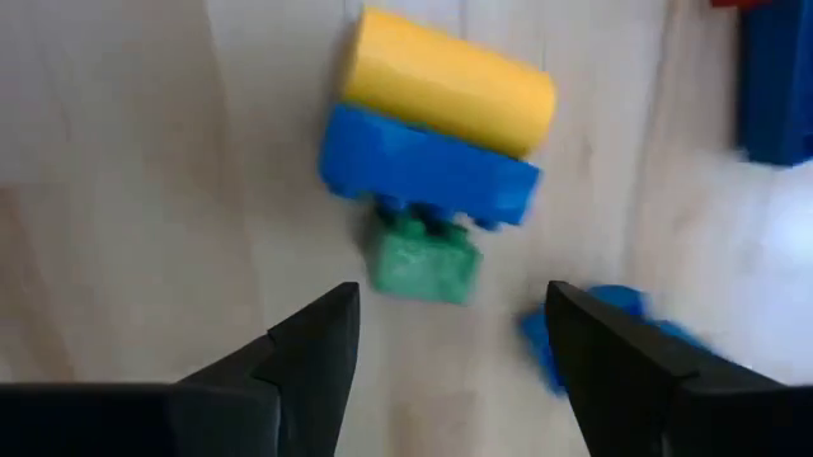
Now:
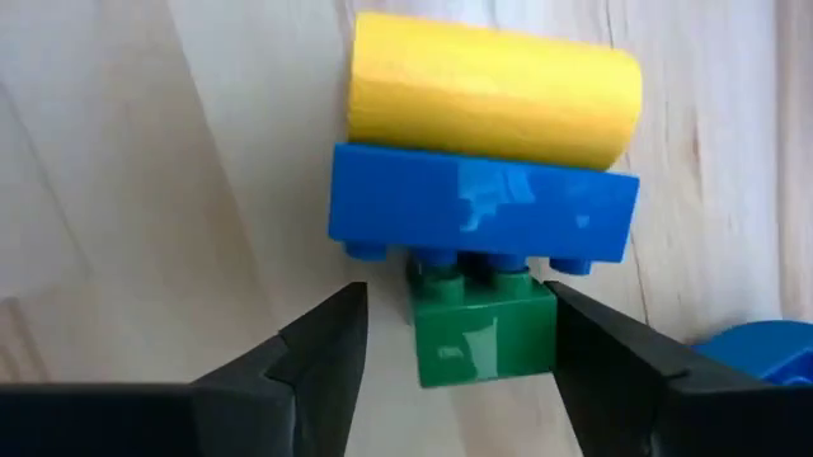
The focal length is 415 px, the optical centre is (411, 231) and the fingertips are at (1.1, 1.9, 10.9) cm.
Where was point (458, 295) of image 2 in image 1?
[416, 233]
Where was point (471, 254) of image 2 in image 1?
[418, 203]
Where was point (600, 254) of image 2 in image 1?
[508, 219]
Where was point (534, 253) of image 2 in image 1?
[462, 210]
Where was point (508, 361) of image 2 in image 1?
[441, 290]
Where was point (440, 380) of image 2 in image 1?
[389, 289]
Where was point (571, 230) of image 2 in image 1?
[491, 199]
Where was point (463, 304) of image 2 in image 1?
[418, 240]
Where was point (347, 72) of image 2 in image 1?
[345, 43]
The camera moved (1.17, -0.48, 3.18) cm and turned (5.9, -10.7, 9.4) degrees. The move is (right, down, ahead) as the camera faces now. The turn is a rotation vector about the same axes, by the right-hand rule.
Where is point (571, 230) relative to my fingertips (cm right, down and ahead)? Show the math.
Match in image 1: (491, 199)
Lens distortion: small
Corrected for the turn = (491, 199) rotated by (-5.9, 10.7, -9.4) degrees = (571, 221)
Shift in y = 221 - 230 = -9 px, too small to triangulate
Depth by eye ≈ 8.9 cm
Right of the camera = (x - centre x) * depth / focal length = (571 - 411) * 8.9 / 415 = 3.4 cm
Down from the camera = (y - centre y) * depth / focal length = (230 - 231) * 8.9 / 415 = 0.0 cm
Offset = (right, down, depth) - fingertips = (3.4, 0.0, 8.9) - (1.1, 1.9, 10.9) = (2.3, -1.9, -2.0) cm
Is that point where the fingertips would close? no
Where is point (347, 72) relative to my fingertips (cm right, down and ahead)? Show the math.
Match in image 1: (345, 43)
Lens distortion: small
Corrected for the turn = (345, 43) rotated by (-5.9, 10.7, -9.4) degrees = (399, 101)
Shift in x = 399 - 347 = 52 px
Pixels from centre = 399 - 411 = -12 px
Depth = (focal length * move right - pixels from centre * move ahead) / shift = (415 * 1.17 - (-12) * 3.18) / 52 = (485.55 - (-38.16)) / 52 = 523.71 / 52 = 10.1 cm
Right of the camera = (x - centre x) * depth / focal length = (347 - 411) * 10.1 / 415 = -1.6 cm
Down from the camera = (y - centre y) * depth / focal length = (72 - 231) * 10.1 / 415 = -3.9 cm
Offset = (right, down, depth) - fingertips = (-1.6, -3.9, 10.1) - (1.1, 1.9, 10.9) = (-2.7, -5.8, -0.8) cm
Is that point where the fingertips would close? no
